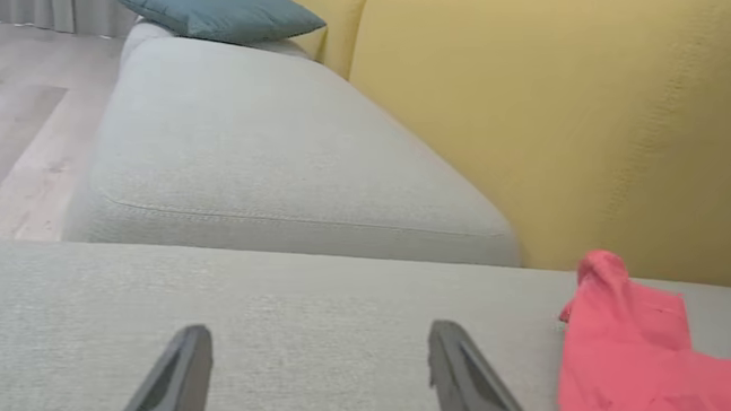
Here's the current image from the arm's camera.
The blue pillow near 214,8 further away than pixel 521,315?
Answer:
yes
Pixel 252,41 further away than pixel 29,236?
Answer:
yes
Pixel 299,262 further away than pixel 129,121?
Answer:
no
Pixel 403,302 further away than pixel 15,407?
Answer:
yes
